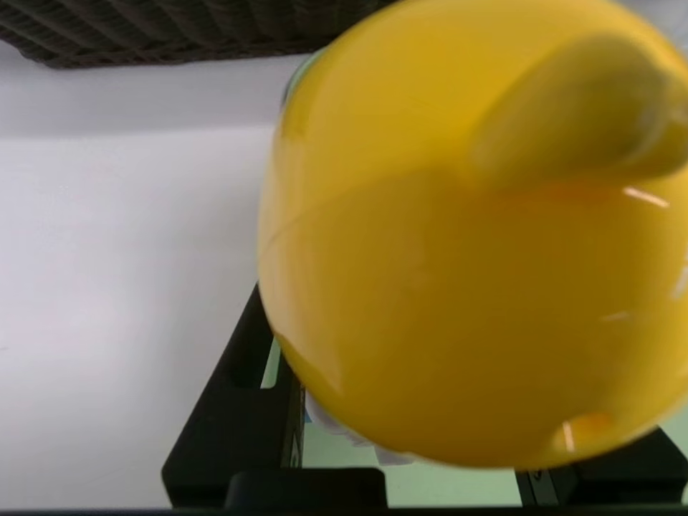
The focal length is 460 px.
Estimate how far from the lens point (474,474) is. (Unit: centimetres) 19.6 cm
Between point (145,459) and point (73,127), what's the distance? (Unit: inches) 7.8 in
